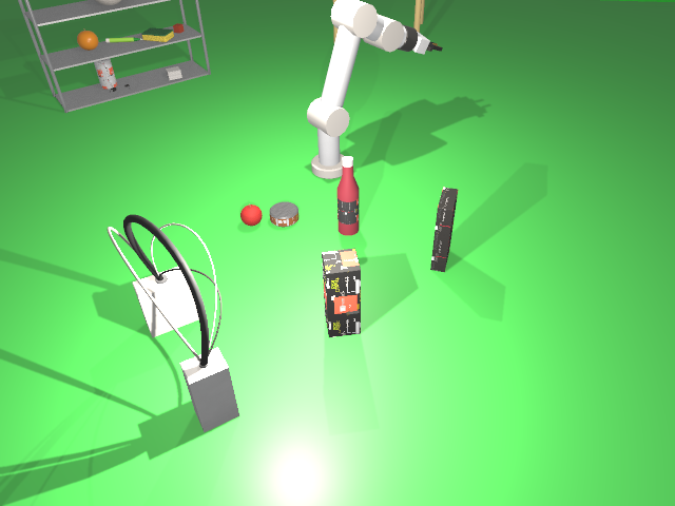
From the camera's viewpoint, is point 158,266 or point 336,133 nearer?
point 158,266

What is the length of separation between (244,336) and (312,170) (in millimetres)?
716

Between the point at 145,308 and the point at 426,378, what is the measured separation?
63.5 cm

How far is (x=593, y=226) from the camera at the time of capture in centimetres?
158.6

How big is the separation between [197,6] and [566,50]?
1.681m

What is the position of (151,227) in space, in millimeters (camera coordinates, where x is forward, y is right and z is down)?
(912, -304, -42)

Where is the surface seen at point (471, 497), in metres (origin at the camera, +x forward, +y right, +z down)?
(0.994, 0.239, 0.434)

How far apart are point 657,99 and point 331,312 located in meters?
1.756

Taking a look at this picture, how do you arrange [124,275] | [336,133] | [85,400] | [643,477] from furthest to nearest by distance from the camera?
[336,133]
[124,275]
[85,400]
[643,477]

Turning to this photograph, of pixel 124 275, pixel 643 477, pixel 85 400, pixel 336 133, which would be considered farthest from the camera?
pixel 336 133

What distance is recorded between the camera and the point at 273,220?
1.608 metres

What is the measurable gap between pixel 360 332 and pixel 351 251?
20.4cm

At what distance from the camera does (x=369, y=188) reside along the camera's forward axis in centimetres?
175.9

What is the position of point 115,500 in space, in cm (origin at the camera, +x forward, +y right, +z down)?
(100.3, -39.9, 44.4)

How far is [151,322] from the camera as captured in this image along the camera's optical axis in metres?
1.267

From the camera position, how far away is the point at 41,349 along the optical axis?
127.8cm

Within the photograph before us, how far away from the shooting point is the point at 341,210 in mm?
1528

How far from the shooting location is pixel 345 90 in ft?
5.482

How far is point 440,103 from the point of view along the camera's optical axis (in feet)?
7.247

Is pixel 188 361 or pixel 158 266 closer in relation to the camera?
pixel 188 361

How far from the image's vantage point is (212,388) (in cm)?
104.1

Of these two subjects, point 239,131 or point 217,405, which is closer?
point 217,405

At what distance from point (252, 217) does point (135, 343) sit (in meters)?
0.483
